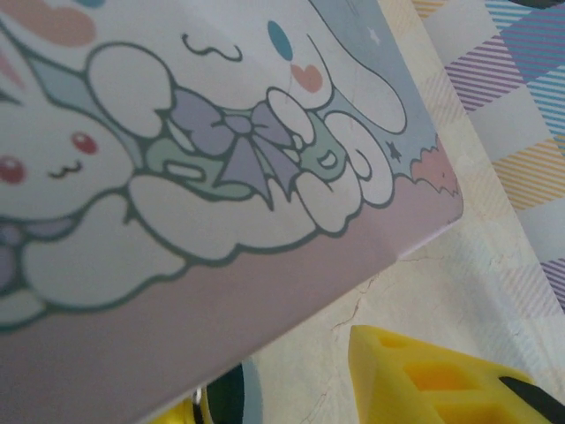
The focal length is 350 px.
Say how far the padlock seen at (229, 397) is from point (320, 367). Approximately 5.5cm
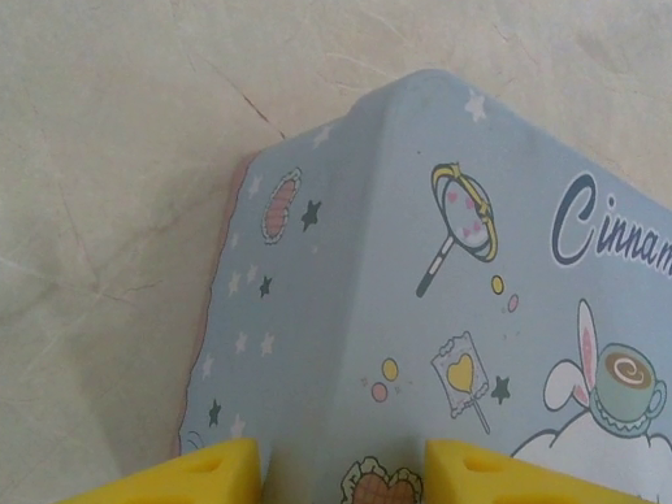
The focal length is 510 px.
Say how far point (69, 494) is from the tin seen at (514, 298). Approximately 11.8cm
